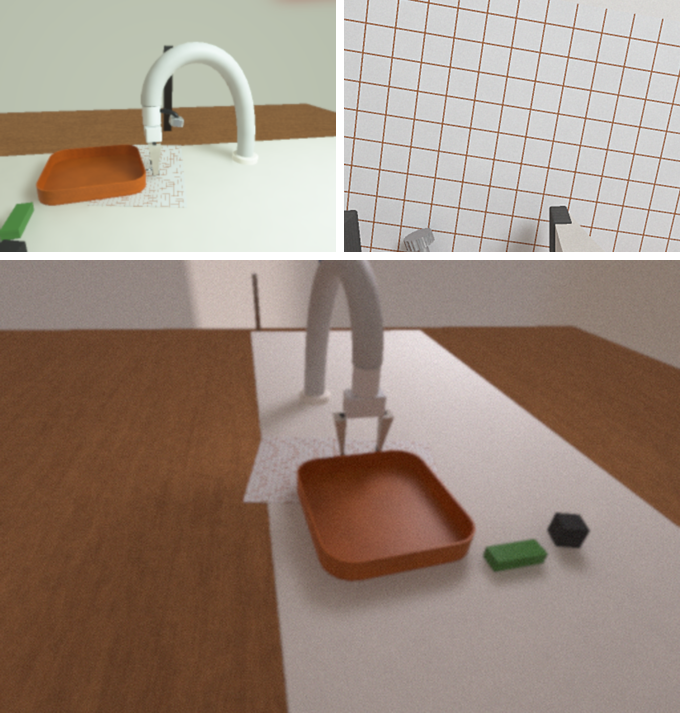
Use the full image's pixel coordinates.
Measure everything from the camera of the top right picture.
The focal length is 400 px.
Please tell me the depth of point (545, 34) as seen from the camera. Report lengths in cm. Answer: Around 16.4 cm.
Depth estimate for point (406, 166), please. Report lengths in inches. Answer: Point (406, 166) sits about 6.7 in away.
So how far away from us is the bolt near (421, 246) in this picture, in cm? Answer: I'd estimate 16.3 cm.
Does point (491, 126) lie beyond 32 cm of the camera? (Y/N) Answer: N
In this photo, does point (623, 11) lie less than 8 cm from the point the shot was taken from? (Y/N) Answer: N
